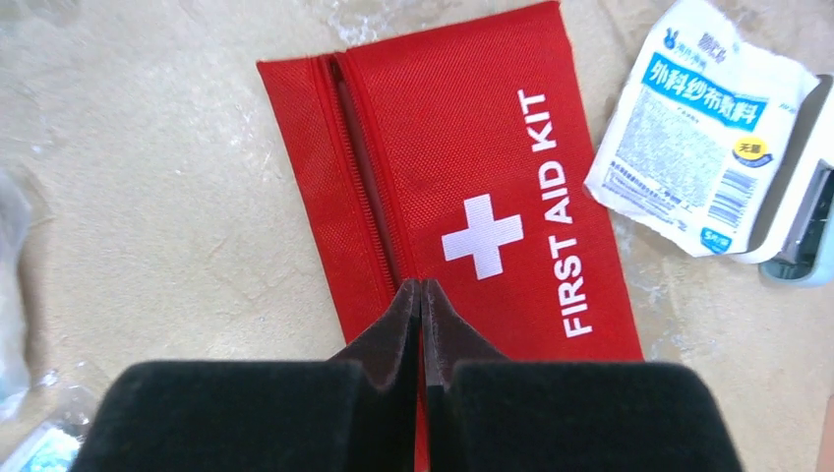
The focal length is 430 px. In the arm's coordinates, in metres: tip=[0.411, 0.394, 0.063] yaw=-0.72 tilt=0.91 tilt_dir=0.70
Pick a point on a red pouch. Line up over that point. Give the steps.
Red pouch: pixel (433, 125)
Where the gripper would land: (401, 276)
Gap right in the image ≈ 0.009 m
Gap up in the image ≈ 0.062 m
Image right, in the arm's axes = (cos(yaw), sin(yaw)) = (cos(-0.72), sin(-0.72)) = (0.752, -0.659)
Image up, in the arm's axes = (-sin(yaw), cos(yaw)) = (0.659, 0.752)
Move = gap right × image right + gap up × image up = 0.009 × (0.752, -0.659) + 0.062 × (0.659, 0.752) = (0.048, 0.041) m
New position = tip + move = (0.411, 0.394) + (0.048, 0.041) = (0.459, 0.435) m
Distance to move = √(0.048² + 0.041²) = 0.063 m
Lined up to begin with (within 0.02 m)? 0.063 ≥ 0.02, so no
